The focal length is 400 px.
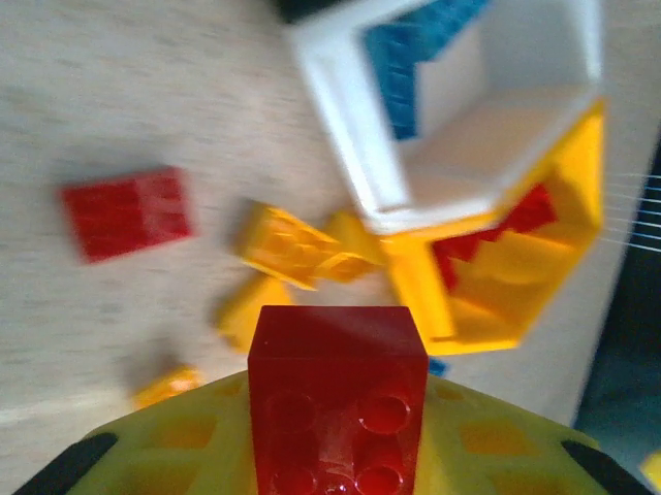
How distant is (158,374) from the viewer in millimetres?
211

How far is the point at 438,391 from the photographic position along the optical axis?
0.259 ft

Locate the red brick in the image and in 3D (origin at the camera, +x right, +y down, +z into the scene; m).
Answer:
[338,396], at (0.001, 0.026, 0.069)

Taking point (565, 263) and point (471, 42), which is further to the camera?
point (565, 263)

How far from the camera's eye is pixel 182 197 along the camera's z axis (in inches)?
7.02

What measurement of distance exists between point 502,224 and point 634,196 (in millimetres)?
412

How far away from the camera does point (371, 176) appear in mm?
218

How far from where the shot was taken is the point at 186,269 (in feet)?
0.679

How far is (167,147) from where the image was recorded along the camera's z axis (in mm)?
186

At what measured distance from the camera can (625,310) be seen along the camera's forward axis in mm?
648

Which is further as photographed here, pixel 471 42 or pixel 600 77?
pixel 471 42

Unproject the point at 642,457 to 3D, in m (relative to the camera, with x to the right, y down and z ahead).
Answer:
(0.492, 0.332, 0.628)

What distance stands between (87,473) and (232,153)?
6.81 inches

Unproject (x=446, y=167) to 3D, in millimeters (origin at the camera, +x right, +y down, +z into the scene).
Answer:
(72, -49, 248)

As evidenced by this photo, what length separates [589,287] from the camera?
569 millimetres

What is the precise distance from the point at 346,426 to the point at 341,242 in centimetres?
16.7

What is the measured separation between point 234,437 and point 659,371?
778mm

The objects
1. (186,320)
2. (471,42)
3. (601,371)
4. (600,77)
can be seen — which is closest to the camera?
(186,320)
